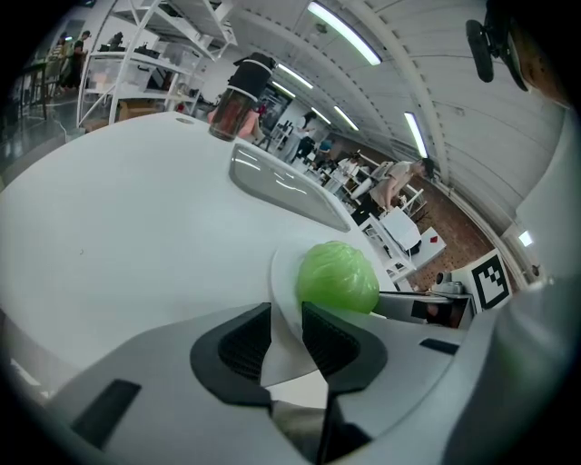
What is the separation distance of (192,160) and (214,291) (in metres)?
0.217

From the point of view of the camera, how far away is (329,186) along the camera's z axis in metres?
3.486

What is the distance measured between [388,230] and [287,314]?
1.538 metres

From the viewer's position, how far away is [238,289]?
10.9cm

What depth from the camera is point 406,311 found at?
10.9 cm

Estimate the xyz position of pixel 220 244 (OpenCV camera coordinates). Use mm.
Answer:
(-68, 11, 126)

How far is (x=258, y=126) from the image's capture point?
1805 millimetres

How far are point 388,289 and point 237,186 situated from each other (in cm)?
44.1

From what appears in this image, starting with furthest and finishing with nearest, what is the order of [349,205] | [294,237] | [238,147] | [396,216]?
[349,205] → [396,216] → [238,147] → [294,237]

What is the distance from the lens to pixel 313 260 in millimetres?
129

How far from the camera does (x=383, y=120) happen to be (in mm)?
2727

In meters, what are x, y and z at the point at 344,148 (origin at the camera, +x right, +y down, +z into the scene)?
(2.209, -3.423, 4.787)

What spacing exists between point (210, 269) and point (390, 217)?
1626 millimetres

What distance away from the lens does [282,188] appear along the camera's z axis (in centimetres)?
31.3

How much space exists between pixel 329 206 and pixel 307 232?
25.0 centimetres

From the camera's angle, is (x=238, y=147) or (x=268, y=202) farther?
(x=238, y=147)

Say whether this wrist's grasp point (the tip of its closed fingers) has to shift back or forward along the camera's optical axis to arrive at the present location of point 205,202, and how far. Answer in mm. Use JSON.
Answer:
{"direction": "forward", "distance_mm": 39}

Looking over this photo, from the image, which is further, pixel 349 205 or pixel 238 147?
pixel 349 205

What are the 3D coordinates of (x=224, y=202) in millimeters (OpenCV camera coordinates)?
(-85, -42, 169)

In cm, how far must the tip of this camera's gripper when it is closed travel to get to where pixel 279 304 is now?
2.1

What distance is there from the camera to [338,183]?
3.256 meters

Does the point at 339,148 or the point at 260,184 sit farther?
the point at 339,148

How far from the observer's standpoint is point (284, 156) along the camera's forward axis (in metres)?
3.227

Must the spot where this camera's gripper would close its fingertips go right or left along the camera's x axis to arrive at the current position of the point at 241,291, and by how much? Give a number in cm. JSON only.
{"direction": "left", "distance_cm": 4.9}

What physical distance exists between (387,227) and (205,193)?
5.196 feet

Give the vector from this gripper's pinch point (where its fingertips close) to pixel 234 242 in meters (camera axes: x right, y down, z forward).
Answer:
(-0.066, -0.044, 0.029)

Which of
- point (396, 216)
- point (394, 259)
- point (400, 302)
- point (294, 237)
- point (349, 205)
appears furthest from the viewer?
point (349, 205)
